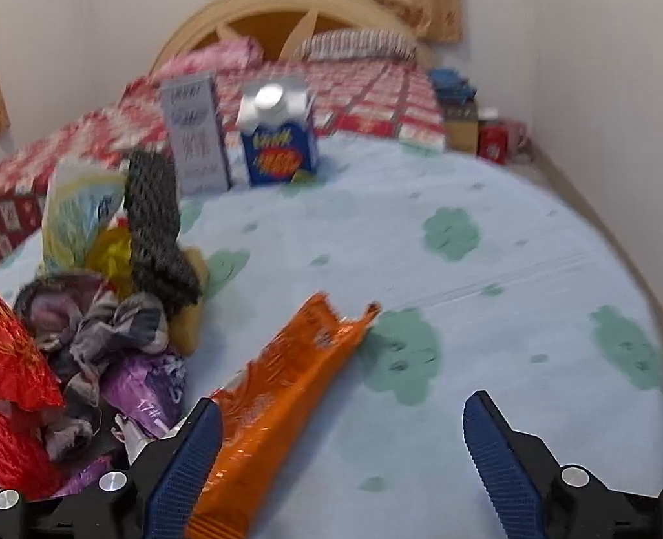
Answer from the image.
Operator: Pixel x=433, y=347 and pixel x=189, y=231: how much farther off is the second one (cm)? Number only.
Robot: 14
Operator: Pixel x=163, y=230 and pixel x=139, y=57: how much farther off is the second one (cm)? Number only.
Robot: 220
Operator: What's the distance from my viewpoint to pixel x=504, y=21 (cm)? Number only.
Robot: 194
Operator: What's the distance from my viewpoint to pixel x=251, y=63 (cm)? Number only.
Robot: 207
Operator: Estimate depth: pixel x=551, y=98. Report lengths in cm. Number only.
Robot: 186
